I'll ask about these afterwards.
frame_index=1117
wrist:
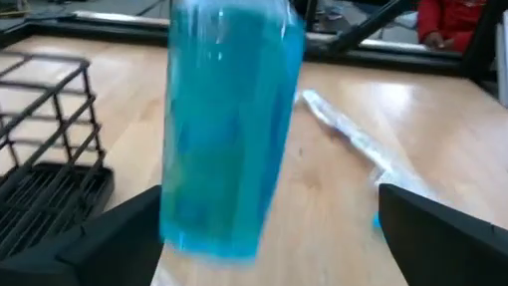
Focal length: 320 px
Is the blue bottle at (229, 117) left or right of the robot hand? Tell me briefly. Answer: Left for the blue bottle at (229, 117).
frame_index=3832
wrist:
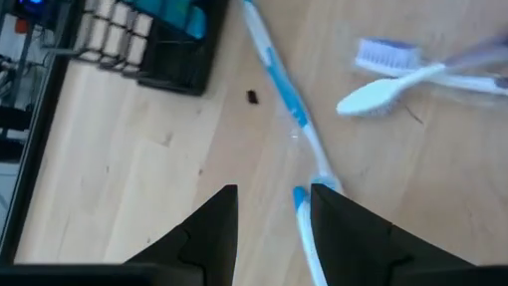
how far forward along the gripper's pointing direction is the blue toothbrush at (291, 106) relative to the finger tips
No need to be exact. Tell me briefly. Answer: 106 mm ahead.
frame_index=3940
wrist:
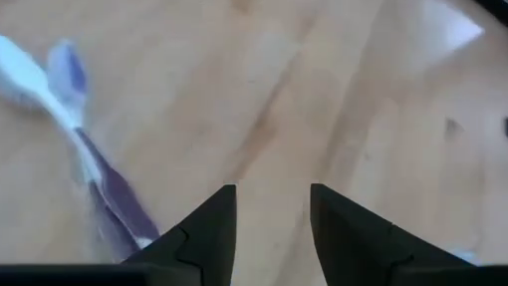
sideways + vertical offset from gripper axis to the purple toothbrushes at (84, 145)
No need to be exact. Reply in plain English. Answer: 83 mm left and 2 mm up to line up with the purple toothbrushes at (84, 145).
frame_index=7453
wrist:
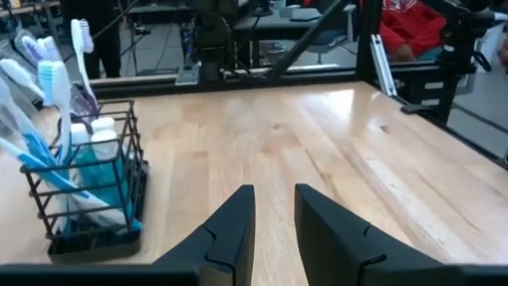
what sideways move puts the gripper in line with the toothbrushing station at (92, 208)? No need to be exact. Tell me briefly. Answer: Maybe 140 mm left.
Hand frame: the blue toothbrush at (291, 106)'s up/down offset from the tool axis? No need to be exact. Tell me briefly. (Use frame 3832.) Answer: Offset is 4 mm up.
